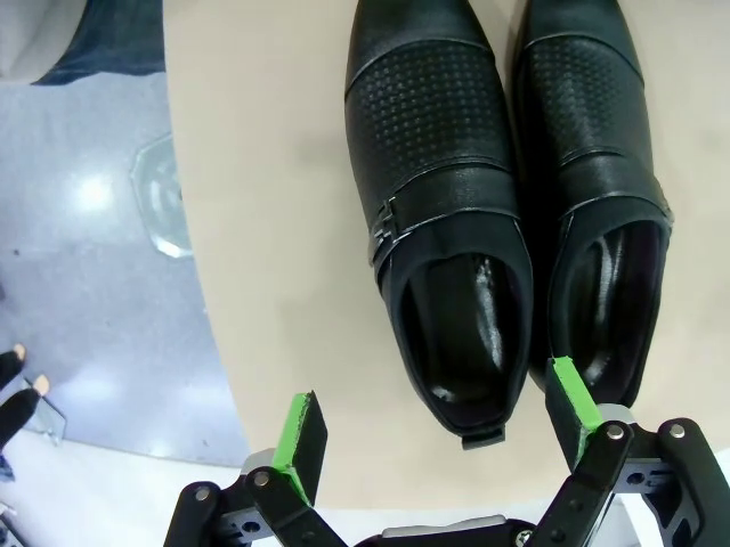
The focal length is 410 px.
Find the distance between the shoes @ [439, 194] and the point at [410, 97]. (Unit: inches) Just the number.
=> 2
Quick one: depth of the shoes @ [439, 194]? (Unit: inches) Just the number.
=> 7
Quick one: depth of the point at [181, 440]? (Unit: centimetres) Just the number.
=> 157
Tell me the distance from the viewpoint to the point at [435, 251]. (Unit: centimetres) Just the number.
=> 17
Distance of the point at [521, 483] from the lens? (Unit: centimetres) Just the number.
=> 33
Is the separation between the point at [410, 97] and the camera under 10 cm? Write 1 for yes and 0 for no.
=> 0
